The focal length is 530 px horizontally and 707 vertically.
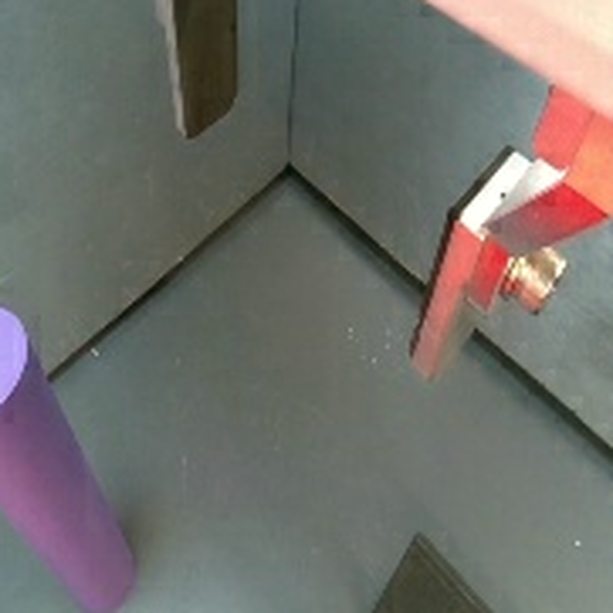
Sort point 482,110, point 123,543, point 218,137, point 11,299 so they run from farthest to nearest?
point 218,137
point 482,110
point 11,299
point 123,543

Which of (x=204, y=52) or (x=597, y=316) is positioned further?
(x=597, y=316)

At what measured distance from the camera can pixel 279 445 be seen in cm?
31.0

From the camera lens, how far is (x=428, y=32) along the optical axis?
1.193ft

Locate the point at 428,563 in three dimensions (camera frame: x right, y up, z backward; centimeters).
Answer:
(5.6, -8.9, -24.7)

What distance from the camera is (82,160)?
32.4cm

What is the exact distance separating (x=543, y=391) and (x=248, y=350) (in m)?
0.184

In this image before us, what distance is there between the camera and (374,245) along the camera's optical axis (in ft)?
1.270

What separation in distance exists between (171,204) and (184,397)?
0.337ft

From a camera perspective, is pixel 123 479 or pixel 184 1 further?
pixel 123 479

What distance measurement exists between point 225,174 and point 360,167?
0.097m

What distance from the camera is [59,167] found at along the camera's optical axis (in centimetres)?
31.6

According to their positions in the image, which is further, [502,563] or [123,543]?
[502,563]

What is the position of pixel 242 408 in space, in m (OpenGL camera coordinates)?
(-0.039, -0.046, -0.320)

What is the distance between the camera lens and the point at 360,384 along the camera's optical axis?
1.089ft

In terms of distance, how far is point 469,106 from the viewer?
1.152 ft

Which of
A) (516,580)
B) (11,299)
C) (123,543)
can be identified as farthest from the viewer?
(11,299)

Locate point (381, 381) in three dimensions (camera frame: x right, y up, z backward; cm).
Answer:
(4.6, -3.5, -33.3)

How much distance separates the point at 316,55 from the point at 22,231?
0.227 m

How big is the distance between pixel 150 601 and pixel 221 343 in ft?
0.411

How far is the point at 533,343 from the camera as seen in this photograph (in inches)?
12.94

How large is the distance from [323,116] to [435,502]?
0.726 ft

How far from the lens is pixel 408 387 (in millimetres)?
332
